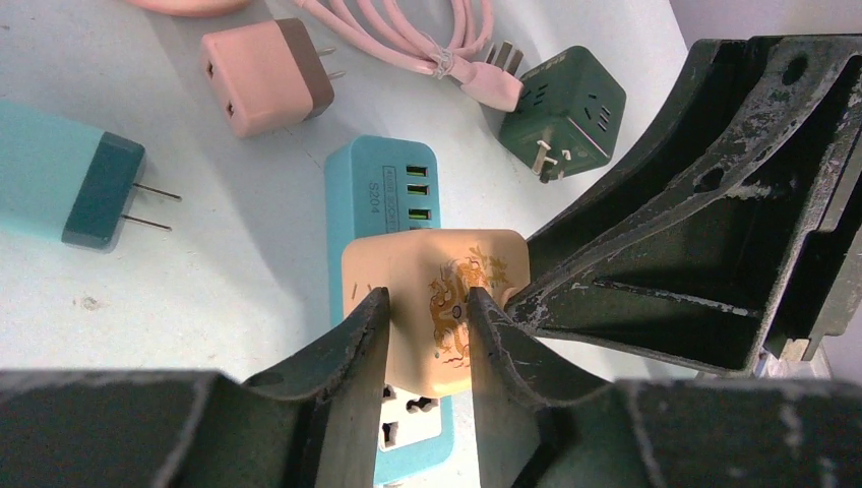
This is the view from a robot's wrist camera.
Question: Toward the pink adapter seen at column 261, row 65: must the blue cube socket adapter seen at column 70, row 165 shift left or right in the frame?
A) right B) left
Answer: A) right

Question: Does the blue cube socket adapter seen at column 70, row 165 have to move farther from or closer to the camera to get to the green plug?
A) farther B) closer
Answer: A) farther

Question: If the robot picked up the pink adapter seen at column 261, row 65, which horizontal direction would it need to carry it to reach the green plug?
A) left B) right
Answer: B) right

